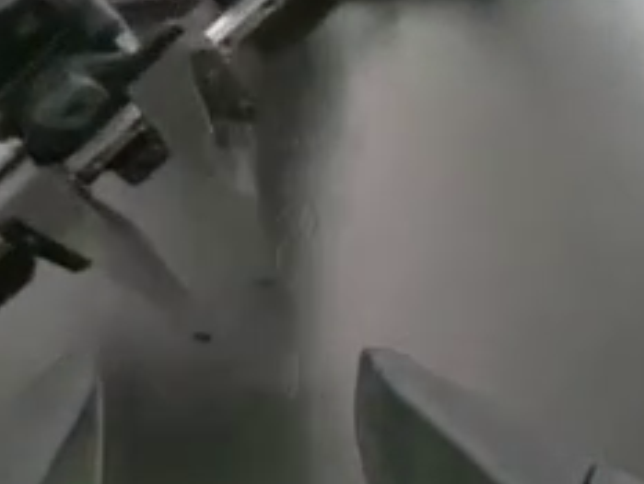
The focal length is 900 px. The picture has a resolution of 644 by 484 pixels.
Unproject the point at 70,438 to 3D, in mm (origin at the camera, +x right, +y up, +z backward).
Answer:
(-23, -18, -78)

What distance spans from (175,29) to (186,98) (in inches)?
1.00

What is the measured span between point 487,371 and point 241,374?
92 mm

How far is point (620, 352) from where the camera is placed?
35.8cm

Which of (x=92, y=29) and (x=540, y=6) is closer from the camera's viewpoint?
(x=92, y=29)

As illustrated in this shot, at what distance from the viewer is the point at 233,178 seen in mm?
317

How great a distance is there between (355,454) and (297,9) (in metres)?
0.158

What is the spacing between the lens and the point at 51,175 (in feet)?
0.977

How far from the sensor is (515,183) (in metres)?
0.458

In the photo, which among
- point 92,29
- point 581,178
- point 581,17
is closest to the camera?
point 92,29

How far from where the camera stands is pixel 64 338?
375 mm

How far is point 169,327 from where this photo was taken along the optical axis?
14.97 inches

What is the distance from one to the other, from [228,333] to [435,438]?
11.65 inches

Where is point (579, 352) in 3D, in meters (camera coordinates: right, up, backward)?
(0.093, -0.041, -0.359)

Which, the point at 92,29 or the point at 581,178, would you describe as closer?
the point at 92,29

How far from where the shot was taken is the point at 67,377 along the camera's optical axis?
9.4 cm

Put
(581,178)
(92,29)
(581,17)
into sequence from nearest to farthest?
1. (92,29)
2. (581,178)
3. (581,17)

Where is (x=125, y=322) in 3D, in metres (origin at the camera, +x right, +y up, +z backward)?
(-0.086, -0.035, -0.383)

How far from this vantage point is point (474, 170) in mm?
473

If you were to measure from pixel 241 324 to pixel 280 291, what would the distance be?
0.090 ft

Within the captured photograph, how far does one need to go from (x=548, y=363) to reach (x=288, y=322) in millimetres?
101

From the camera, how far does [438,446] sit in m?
0.086
